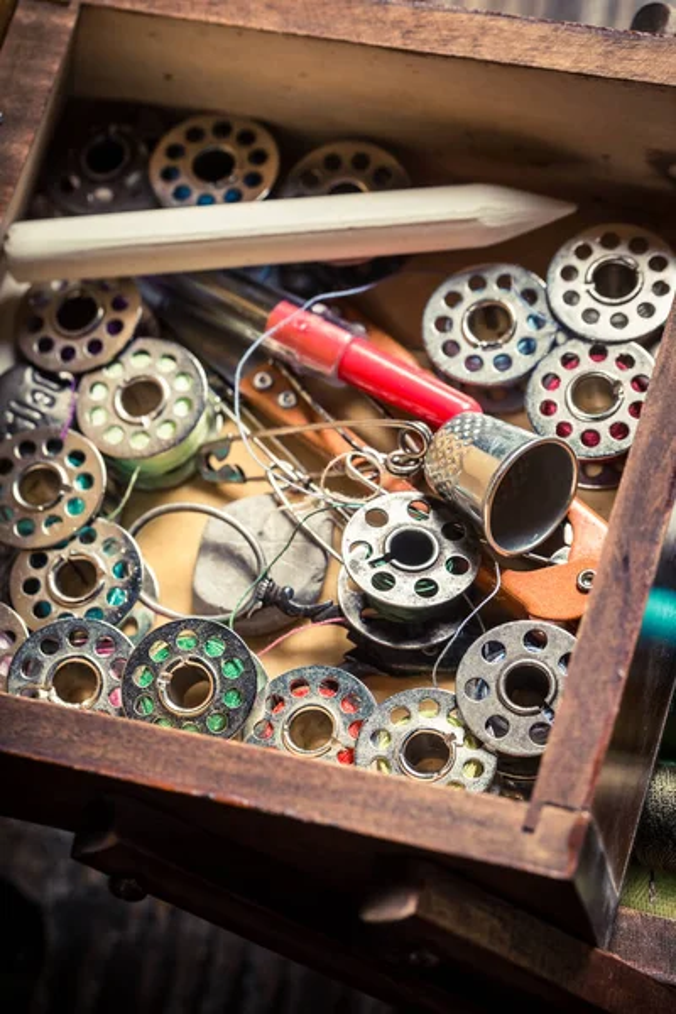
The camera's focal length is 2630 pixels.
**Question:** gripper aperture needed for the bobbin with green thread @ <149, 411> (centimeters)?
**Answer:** 2.1 cm

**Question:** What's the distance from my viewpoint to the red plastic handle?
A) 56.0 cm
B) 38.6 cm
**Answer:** B

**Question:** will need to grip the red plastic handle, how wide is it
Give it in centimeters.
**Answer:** 0.7 cm

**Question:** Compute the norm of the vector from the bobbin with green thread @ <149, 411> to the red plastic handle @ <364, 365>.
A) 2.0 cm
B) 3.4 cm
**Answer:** B

